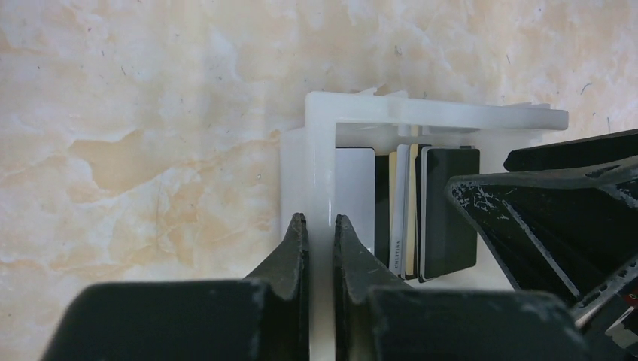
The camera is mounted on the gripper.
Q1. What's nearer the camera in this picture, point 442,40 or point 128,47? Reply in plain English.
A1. Point 128,47, it seems.

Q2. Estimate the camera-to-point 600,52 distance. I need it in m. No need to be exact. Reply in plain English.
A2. About 0.30 m from the camera.

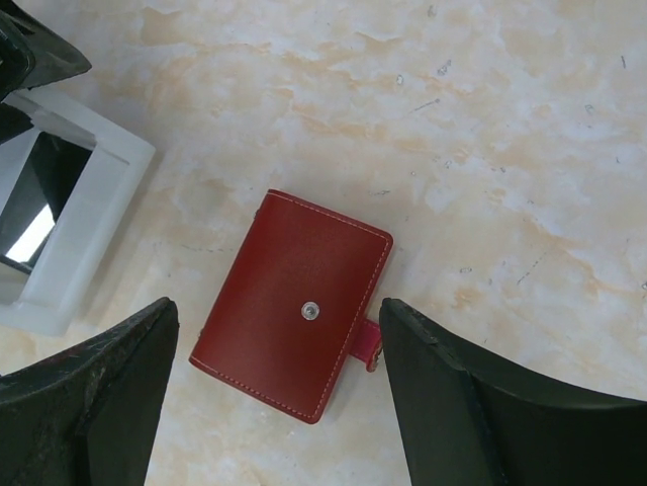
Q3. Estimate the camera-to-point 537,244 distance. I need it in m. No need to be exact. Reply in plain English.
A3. About 0.23 m from the camera.

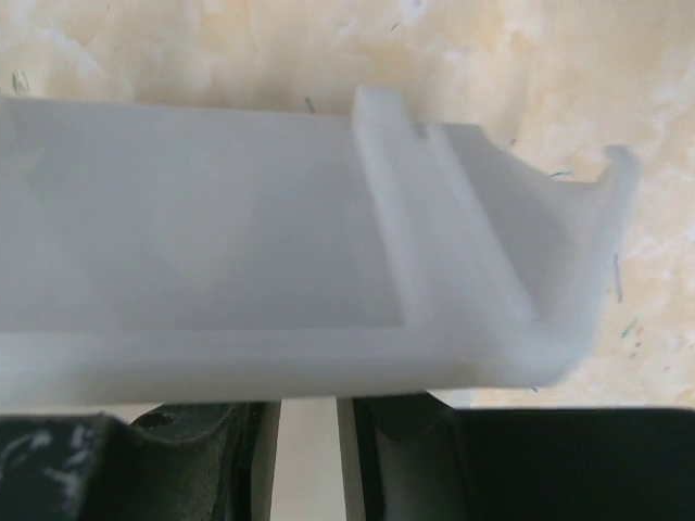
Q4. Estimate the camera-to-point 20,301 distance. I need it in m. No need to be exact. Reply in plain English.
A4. About 0.07 m from the camera.

